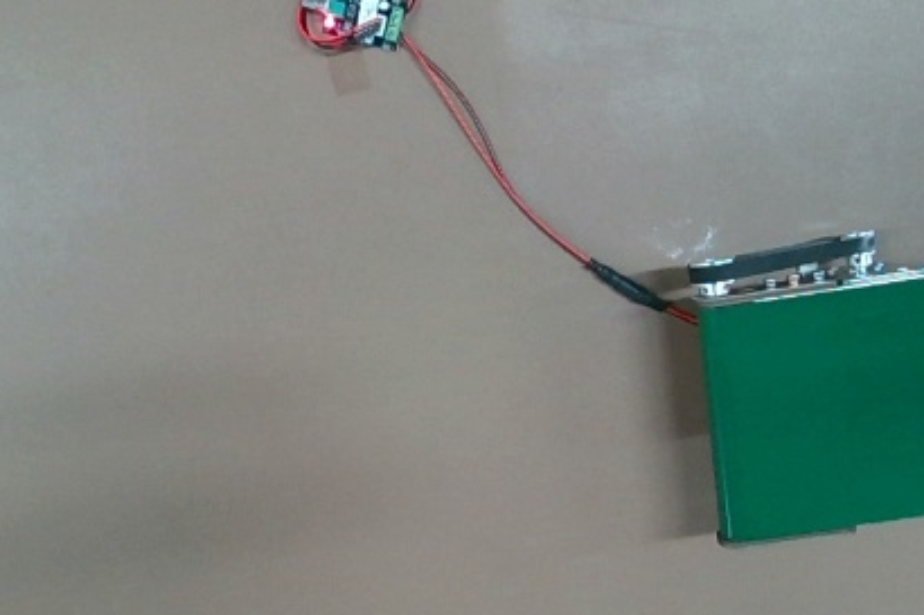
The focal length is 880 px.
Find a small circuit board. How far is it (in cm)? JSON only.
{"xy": [352, 7], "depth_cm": 54.8}
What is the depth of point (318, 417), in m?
0.603
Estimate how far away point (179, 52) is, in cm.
56.6
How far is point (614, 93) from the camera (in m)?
0.564
